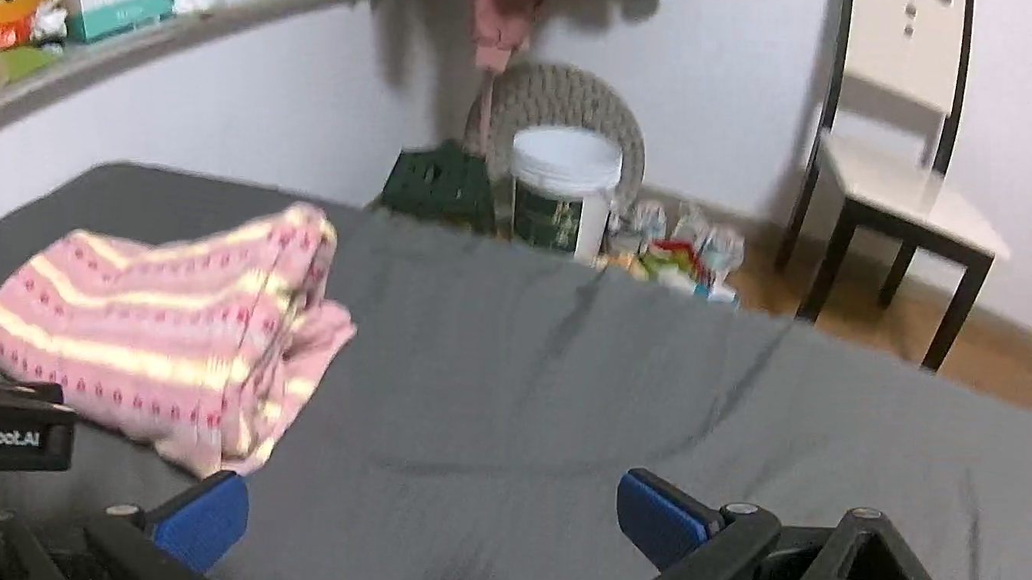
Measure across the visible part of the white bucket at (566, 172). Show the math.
True size ~ 21.7 cm
Edge pixels: (512, 175), (610, 202)
Size in the image = sqrt((610 - 512)**2 + (202 - 175)**2) = 102 px
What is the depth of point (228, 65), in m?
0.796
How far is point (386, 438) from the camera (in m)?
0.304
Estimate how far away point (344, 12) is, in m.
1.003
